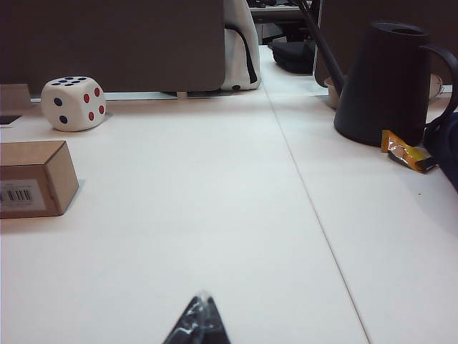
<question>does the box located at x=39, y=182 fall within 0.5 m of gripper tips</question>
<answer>yes</answer>
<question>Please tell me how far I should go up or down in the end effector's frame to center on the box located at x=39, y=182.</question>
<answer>down 0.114 m</answer>
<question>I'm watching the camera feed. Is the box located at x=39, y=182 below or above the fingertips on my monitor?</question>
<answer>above</answer>
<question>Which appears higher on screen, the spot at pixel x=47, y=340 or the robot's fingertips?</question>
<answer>the robot's fingertips</answer>
